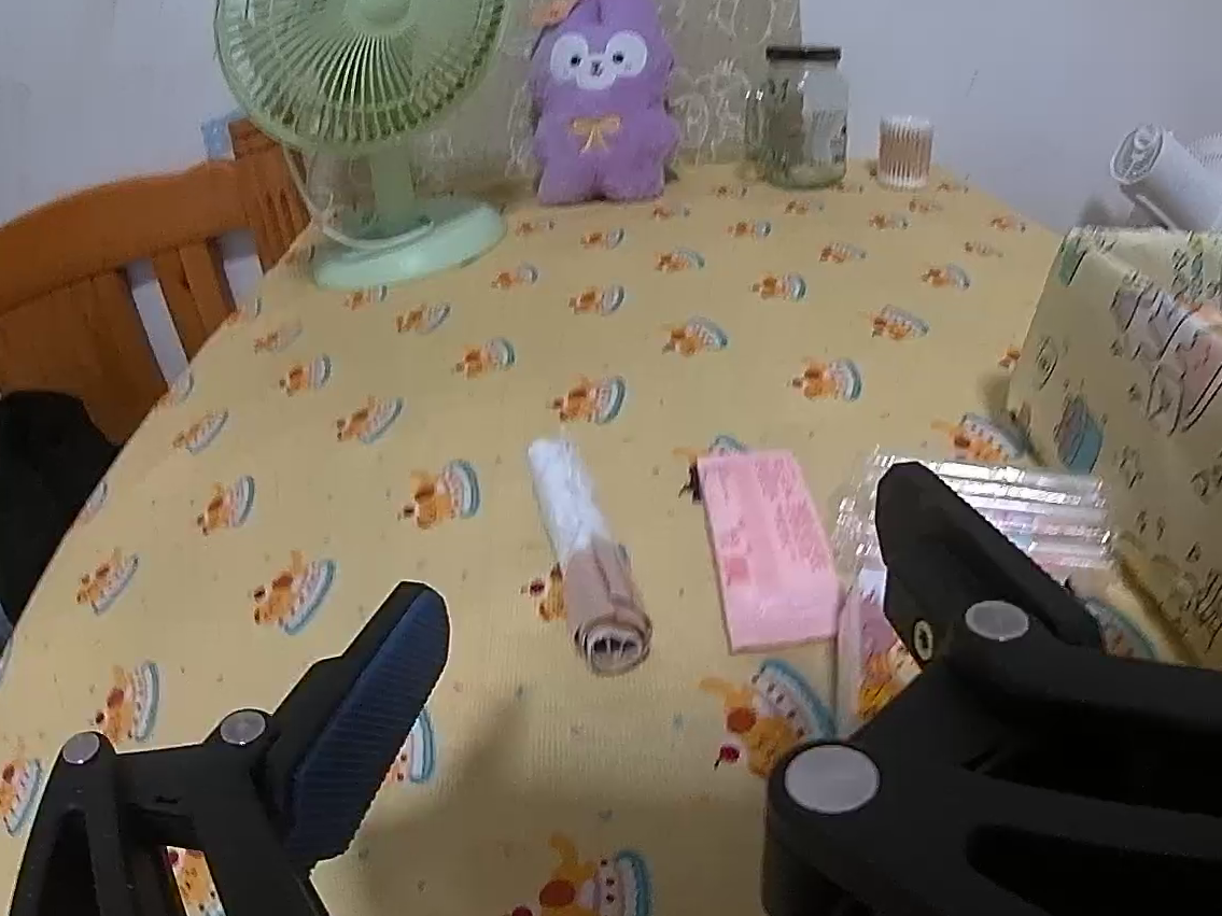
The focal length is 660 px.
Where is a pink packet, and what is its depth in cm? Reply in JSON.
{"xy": [767, 548], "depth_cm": 22.3}
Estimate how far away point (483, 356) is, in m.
0.36
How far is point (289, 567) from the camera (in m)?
0.22
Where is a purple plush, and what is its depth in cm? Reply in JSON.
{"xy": [601, 111], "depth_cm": 55.4}
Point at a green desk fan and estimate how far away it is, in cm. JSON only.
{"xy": [370, 58], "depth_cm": 34.3}
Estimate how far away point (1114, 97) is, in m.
0.73
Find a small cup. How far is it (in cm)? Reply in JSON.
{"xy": [907, 152], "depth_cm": 61.2}
